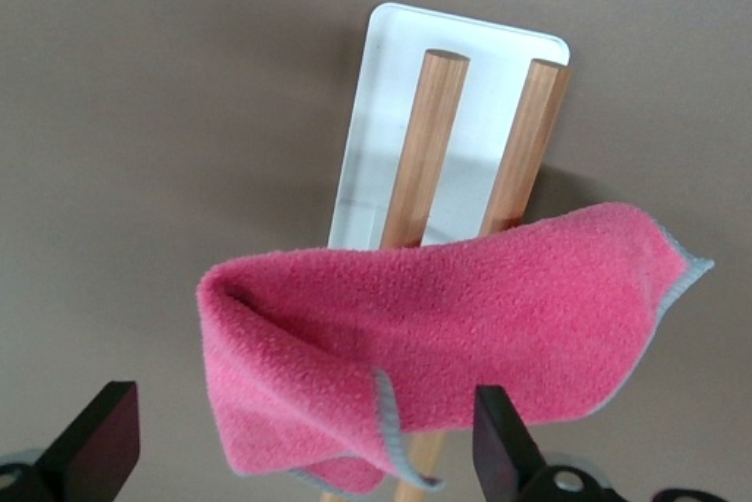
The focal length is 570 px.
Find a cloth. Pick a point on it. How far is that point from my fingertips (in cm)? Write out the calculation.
Where the fingertips would meet: at (309, 394), depth ~ 16.4 cm
Cloth: at (458, 328), depth ~ 20.8 cm
Forward = object depth - fingertip depth = 20.8 - 16.4 = 4.4 cm
Right of the fingertips ~ 5.2 cm
Down from the fingertips ~ -0.8 cm
Straight-line distance = sqrt(forward**2 + right**2 + down**2) = sqrt(4.4**2 + 5.2**2 + (-0.8)**2) = 6.9 cm
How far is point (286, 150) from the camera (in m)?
0.339
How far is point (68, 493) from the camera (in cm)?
11.3
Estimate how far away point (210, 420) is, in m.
0.432
